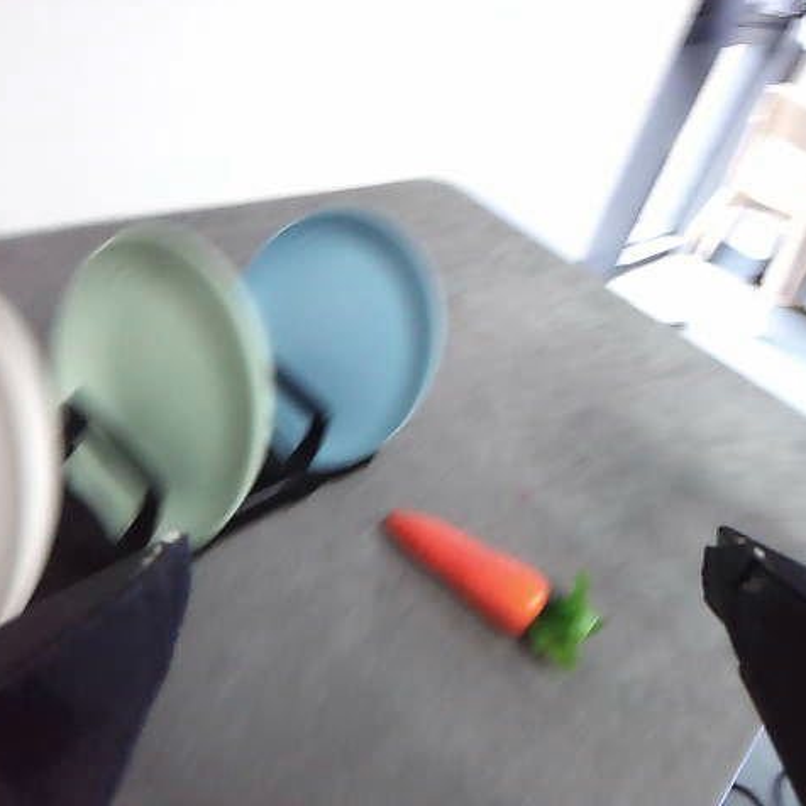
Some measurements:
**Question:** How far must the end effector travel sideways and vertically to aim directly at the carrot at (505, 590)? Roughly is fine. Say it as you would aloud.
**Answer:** right: one inch, down: nine inches

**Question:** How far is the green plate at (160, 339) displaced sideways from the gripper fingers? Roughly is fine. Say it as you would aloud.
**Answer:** left: eight inches

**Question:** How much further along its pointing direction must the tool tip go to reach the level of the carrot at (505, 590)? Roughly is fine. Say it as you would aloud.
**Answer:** thirteen inches

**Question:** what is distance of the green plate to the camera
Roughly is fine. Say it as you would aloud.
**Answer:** twenty inches

